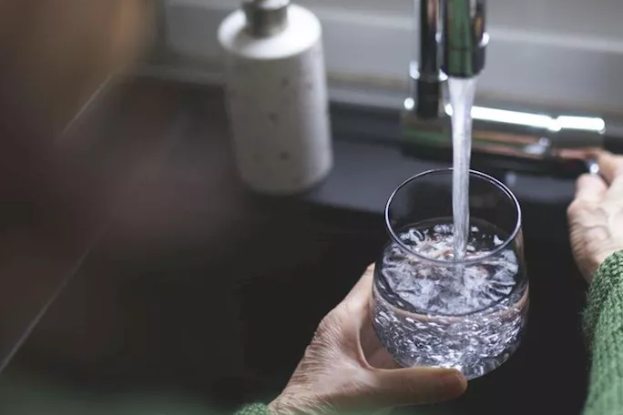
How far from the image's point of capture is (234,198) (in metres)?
0.98

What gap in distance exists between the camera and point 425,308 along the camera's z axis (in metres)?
0.73

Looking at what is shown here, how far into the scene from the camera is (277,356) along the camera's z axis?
3.03ft

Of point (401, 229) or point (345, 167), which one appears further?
point (345, 167)

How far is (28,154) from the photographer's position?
2.90ft

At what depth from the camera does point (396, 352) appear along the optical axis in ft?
2.57

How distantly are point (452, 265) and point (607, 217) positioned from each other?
0.22 m

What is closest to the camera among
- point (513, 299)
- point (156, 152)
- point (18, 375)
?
point (513, 299)

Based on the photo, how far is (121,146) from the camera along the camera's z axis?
103cm

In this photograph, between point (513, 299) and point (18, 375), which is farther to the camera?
point (18, 375)

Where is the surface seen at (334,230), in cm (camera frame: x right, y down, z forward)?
(2, 2, 96)

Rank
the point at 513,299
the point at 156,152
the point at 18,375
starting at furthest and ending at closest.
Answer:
the point at 156,152
the point at 18,375
the point at 513,299

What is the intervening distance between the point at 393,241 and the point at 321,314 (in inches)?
8.9

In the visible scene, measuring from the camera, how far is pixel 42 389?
34.5 inches

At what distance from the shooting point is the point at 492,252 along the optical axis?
2.24ft

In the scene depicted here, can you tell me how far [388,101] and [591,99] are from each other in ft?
0.71

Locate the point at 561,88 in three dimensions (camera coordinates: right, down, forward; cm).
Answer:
(26, -12, 103)

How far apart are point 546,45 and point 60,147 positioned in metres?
0.49

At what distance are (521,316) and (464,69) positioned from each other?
23 centimetres

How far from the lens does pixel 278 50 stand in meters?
0.86

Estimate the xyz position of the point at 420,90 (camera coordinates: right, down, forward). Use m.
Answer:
(0.10, -0.11, 0.90)

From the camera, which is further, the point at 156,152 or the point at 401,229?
the point at 156,152

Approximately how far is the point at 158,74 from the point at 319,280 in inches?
12.9
